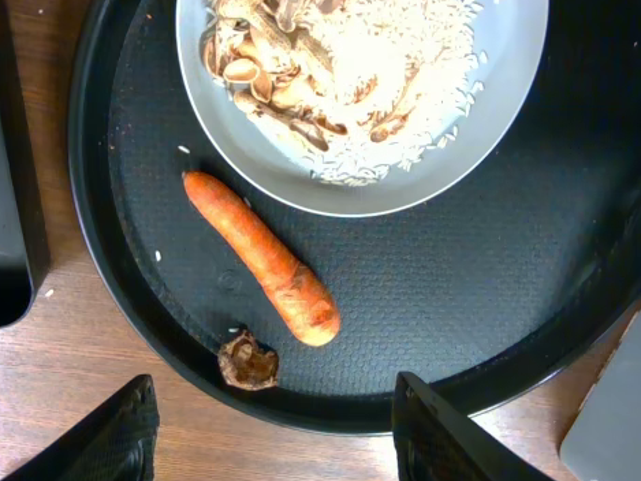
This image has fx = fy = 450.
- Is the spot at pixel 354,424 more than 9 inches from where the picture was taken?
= Yes.
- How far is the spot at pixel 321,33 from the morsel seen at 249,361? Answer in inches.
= 7.7
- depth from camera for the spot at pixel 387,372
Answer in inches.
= 12.7
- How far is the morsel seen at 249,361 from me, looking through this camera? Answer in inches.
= 11.1
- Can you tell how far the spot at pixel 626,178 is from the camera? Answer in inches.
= 11.8
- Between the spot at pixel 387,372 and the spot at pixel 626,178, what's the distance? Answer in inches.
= 7.9
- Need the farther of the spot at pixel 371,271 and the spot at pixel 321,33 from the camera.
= spot at pixel 371,271
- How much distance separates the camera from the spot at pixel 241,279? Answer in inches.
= 11.1
